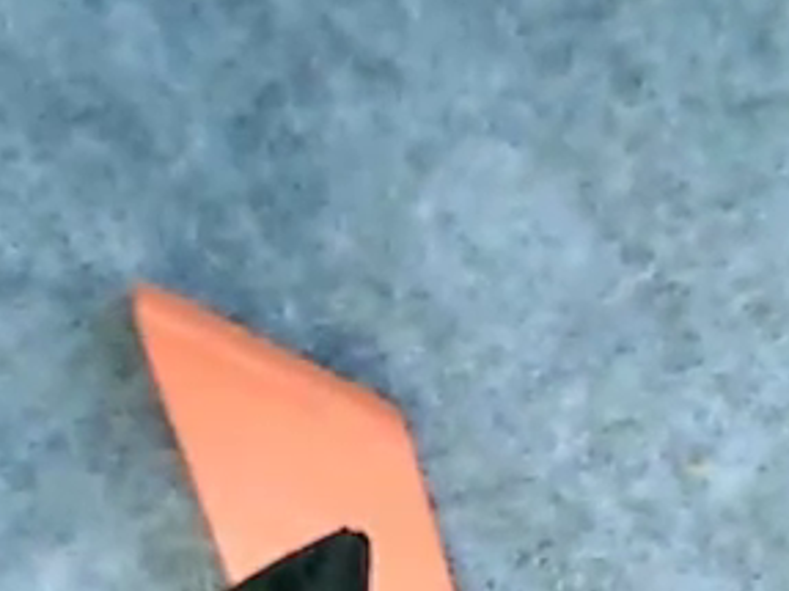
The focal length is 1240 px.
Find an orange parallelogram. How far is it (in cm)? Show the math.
Position in the image: (298, 479)
Opposite edges: (219, 556), (425, 481)
Apparent size = √((425 − 219)² + (556 − 481)²) = 219 px
Physical size ≈ 2.5 cm
Depth = focal length × physical size / apparent size = 1240 × 2.5 / 219 = 14.2 cm
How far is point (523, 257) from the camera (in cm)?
14.7
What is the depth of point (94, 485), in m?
0.14
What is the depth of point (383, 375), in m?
0.15
